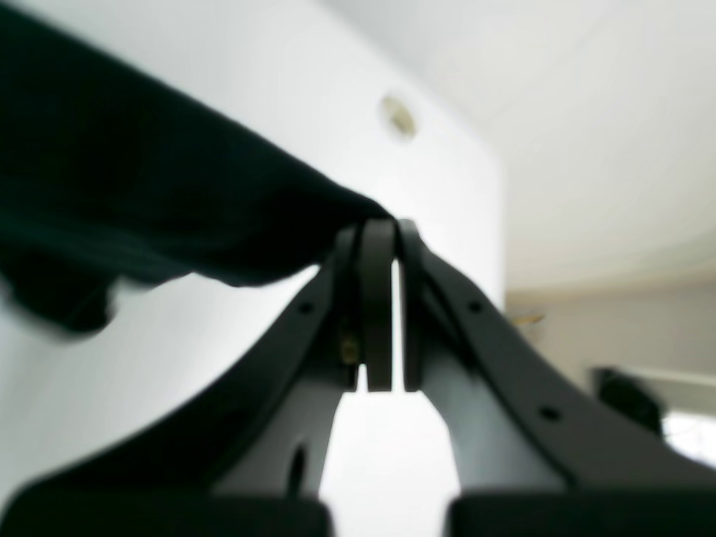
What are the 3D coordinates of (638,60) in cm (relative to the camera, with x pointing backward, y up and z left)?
(-53.5, 28.9, -39.1)

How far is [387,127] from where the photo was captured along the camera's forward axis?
49.5 cm

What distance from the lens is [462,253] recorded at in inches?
21.12

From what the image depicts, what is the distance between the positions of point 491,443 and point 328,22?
1.695 feet

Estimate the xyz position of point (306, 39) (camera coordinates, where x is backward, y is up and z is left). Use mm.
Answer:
(-446, 247, 54)

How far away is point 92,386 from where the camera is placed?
0.274m

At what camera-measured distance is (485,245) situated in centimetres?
57.5

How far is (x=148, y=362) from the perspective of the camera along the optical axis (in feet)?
0.974

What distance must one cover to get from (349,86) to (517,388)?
0.471 m

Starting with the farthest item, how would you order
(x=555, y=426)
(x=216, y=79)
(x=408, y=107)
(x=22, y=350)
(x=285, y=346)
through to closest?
(x=408, y=107) > (x=216, y=79) > (x=22, y=350) > (x=285, y=346) > (x=555, y=426)

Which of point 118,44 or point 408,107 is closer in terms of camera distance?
point 118,44

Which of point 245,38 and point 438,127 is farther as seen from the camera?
point 438,127

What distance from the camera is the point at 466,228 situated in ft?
1.822

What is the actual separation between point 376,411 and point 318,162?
257mm

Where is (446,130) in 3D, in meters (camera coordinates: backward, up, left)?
(-0.571, 0.196, -0.127)

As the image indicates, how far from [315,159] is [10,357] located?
0.925ft

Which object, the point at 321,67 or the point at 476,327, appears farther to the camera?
the point at 321,67

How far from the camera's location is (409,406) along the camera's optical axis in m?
0.433

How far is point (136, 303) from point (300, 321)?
0.264 meters

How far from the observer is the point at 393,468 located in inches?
15.76

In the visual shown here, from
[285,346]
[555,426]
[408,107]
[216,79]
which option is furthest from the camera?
[408,107]

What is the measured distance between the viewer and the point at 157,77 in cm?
34.2

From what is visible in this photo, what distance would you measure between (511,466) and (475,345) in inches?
0.77
